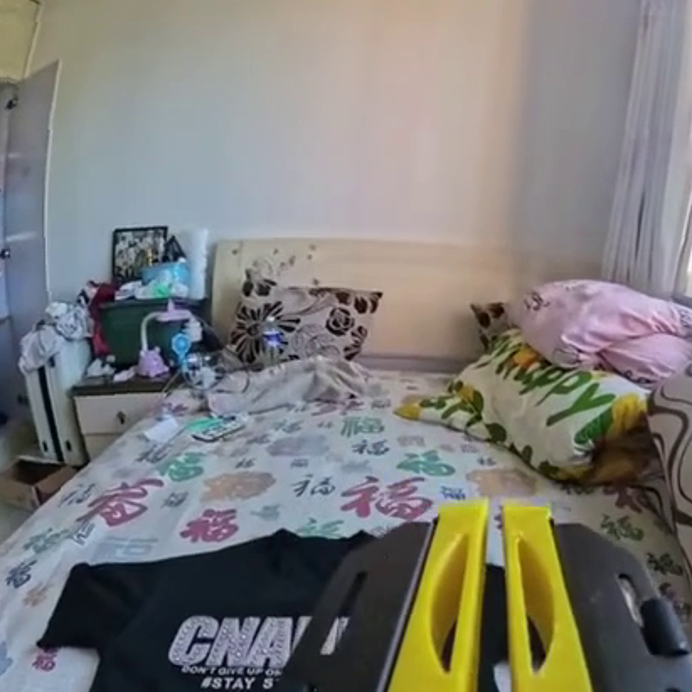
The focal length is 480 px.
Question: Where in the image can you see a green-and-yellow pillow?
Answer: (534, 406)

